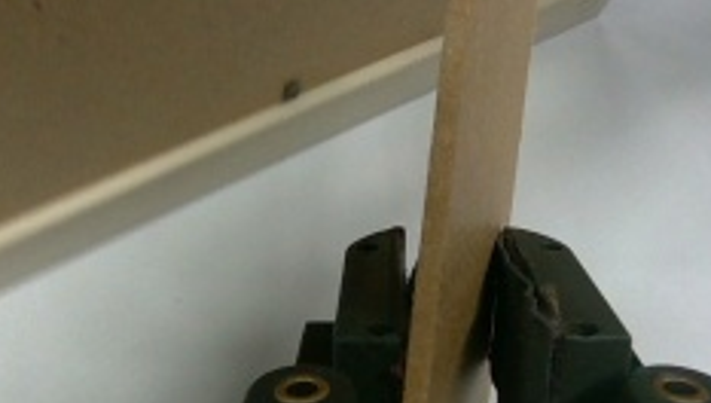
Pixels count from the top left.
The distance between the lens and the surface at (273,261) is 0.18 m.
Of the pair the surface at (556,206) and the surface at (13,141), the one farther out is the surface at (556,206).
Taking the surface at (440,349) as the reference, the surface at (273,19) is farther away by 0.09 m.
